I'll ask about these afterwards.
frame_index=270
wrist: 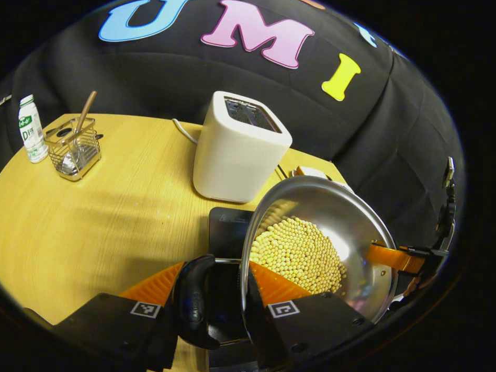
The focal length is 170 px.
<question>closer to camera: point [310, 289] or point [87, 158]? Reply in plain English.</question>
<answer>That's point [310, 289].</answer>
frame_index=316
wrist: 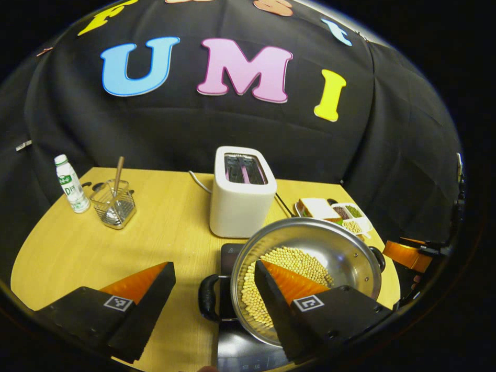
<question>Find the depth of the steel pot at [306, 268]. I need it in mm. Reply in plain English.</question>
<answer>Around 265 millimetres.</answer>
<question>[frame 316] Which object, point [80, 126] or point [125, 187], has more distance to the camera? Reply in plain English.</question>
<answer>Probably point [80, 126].</answer>
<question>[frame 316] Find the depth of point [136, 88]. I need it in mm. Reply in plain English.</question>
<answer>Point [136, 88] sits about 430 millimetres away.</answer>
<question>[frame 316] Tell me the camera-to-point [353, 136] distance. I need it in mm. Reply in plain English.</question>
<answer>The depth is 795 millimetres.</answer>
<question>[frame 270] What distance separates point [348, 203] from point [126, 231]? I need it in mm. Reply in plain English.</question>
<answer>Just about 353 millimetres.</answer>
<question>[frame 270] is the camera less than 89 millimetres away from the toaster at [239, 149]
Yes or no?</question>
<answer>no</answer>
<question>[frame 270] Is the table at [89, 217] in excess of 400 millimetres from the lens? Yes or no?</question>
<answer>no</answer>
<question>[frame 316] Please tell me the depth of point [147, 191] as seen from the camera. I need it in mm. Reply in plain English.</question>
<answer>Its depth is about 466 millimetres.</answer>
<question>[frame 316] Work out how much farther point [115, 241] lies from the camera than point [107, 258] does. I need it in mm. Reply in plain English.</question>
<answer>I'd say 48 millimetres.</answer>
